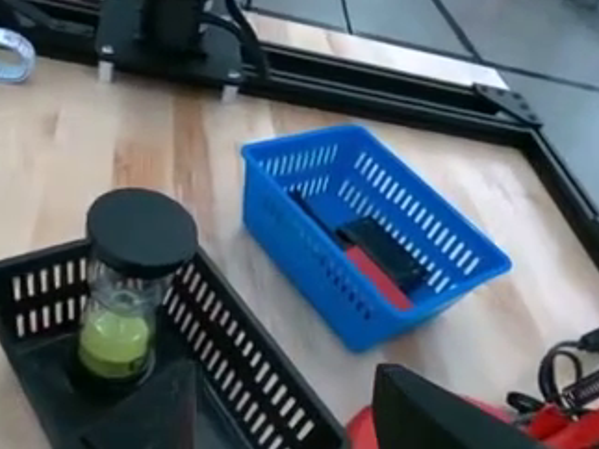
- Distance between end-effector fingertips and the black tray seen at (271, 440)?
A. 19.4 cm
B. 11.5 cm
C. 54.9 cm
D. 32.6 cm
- A. 19.4 cm
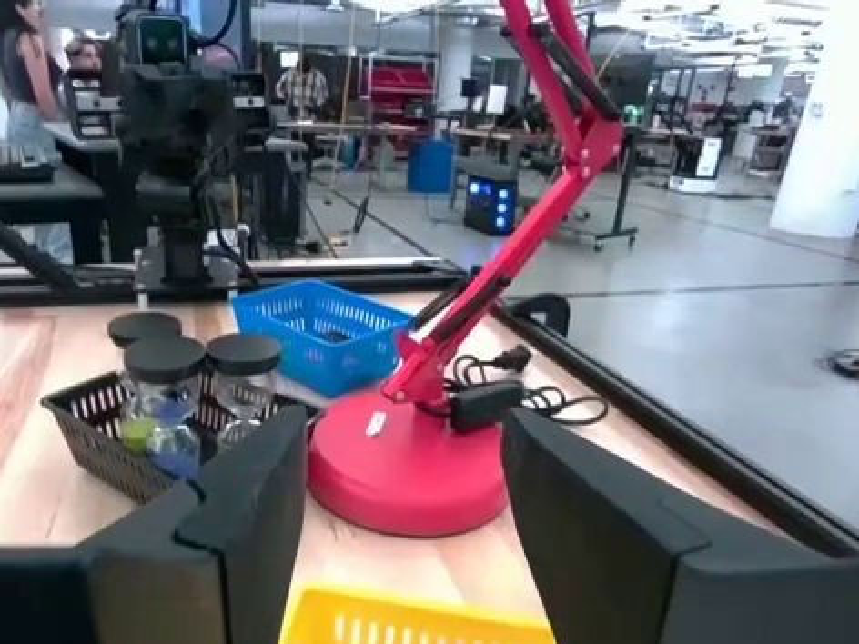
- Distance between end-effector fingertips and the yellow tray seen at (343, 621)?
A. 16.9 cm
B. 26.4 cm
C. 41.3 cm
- A. 16.9 cm
